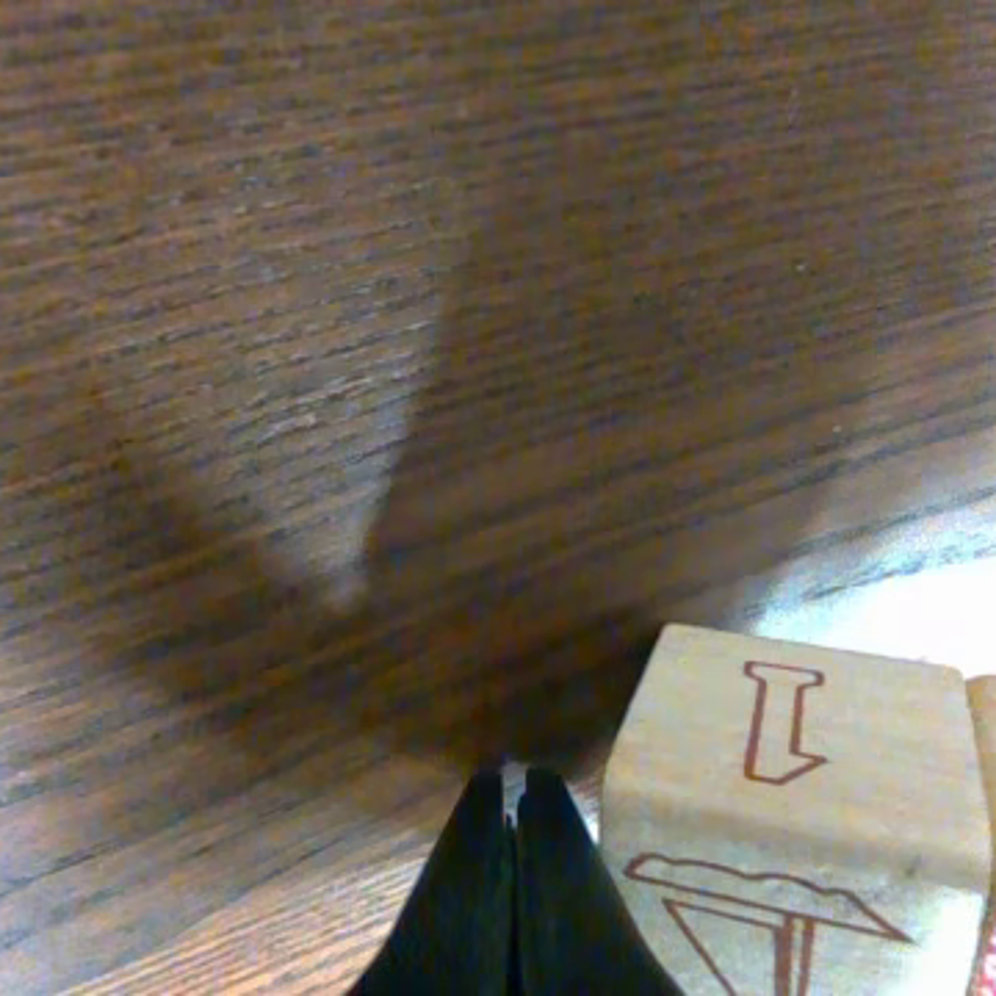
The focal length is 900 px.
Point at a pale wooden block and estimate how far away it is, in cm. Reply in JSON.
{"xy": [795, 820], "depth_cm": 7.5}
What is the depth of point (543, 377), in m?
0.09
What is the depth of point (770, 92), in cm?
8.6
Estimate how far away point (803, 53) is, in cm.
8.7
